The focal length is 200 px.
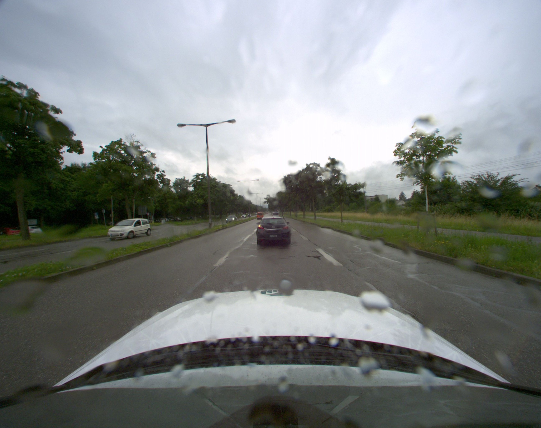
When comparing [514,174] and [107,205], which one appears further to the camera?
[107,205]

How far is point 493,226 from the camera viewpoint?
12.6 metres

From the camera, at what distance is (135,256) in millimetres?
7581

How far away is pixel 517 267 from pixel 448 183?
1121 inches

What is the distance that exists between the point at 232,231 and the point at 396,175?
45.7 ft

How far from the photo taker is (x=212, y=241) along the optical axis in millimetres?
11717

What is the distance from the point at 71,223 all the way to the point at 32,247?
43.7m

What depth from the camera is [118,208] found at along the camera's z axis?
5460 cm

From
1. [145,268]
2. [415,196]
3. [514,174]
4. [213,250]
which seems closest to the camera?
[145,268]

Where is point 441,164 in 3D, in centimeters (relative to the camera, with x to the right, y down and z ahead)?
(723, -203, 873)

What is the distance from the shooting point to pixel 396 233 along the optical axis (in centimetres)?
1004

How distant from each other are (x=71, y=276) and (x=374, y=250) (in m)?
9.77

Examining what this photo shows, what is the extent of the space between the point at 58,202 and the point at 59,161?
3038 centimetres

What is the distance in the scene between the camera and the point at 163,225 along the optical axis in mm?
43188

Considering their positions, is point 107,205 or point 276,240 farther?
point 107,205

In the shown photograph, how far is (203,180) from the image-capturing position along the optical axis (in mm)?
61297

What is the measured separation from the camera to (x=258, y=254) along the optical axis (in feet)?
29.2

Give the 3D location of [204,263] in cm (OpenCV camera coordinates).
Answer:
(-221, 159, 639)

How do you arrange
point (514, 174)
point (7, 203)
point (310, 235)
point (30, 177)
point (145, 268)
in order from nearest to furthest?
point (145, 268) → point (310, 235) → point (30, 177) → point (514, 174) → point (7, 203)

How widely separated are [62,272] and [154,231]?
49.7 feet

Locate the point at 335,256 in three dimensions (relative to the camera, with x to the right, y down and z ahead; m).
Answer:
(2.20, 1.53, 7.24)

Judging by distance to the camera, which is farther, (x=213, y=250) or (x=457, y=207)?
(x=457, y=207)

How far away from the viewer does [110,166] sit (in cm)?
2360
